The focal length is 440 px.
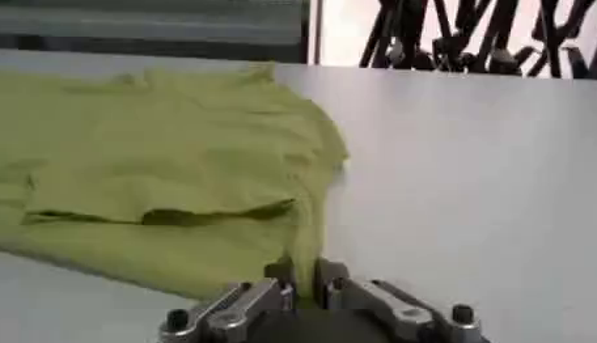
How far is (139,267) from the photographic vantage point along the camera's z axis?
0.223 metres

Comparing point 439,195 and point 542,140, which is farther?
point 542,140

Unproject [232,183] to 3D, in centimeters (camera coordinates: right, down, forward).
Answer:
(-4.5, 0.9, 29.6)

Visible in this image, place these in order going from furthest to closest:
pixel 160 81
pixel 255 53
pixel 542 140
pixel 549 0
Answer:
pixel 255 53 > pixel 549 0 > pixel 160 81 > pixel 542 140

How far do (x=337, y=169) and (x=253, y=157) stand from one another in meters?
0.063

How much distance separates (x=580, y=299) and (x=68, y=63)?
1.885 ft

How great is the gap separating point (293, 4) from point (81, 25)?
0.566 meters

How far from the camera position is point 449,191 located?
0.304 m

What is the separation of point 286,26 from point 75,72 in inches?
24.29

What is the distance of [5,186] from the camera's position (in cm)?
29.1

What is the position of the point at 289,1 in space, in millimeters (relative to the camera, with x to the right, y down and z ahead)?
(-25, -497, 1284)

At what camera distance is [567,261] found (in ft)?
0.797

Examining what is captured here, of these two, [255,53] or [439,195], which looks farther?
[255,53]

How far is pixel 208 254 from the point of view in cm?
23.4

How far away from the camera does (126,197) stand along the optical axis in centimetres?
27.3

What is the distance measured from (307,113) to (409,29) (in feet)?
2.305

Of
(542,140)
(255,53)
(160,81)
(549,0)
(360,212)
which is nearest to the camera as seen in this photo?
(360,212)

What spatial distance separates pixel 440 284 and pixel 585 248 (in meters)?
0.100

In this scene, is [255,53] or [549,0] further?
[255,53]

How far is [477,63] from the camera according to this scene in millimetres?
1120

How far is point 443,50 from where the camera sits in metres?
1.106

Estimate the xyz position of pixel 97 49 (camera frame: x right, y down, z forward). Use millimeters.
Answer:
(-648, -394, 1395)

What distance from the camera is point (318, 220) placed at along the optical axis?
10.36 inches
